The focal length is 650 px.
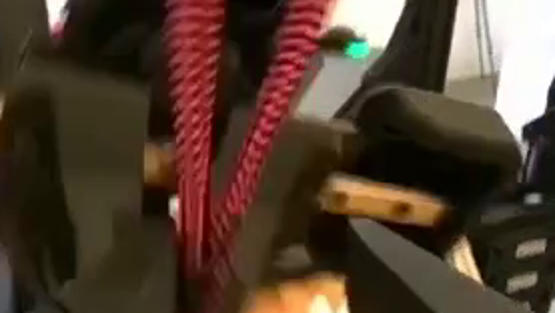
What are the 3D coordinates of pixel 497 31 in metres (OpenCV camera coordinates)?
(1.166, -0.676, 3.620)

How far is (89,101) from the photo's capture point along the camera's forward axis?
5.43 inches

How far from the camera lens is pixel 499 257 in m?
0.77

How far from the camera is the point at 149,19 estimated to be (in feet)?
0.52

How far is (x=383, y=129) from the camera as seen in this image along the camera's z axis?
0.603 ft

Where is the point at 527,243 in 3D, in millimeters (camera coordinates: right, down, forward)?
(282, 99, 783)

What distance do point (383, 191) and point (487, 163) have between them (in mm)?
29

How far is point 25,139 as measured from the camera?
0.465 feet

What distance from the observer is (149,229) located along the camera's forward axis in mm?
98

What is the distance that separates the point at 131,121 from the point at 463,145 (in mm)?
89

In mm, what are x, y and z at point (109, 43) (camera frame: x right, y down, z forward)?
(-42, -28, 158)

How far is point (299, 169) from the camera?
0.15m

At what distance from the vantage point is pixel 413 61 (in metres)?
0.62

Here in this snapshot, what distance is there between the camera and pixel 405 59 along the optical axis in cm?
61.7

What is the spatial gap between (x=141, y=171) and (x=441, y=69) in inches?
20.79
